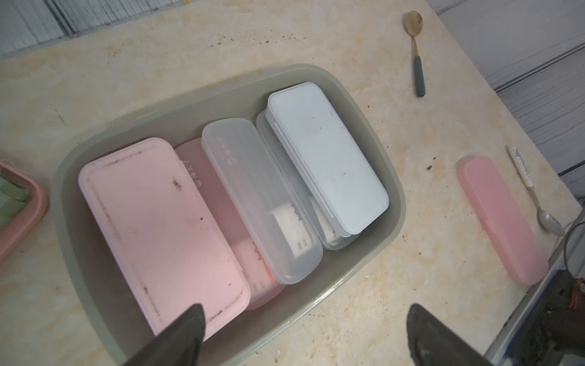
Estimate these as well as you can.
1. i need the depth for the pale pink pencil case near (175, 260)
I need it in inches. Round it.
8 inches.
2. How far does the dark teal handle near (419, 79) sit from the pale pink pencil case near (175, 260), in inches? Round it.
19 inches.
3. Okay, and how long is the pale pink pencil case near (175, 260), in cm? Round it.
20 centimetres.
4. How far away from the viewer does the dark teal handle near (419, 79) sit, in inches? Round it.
16 inches.
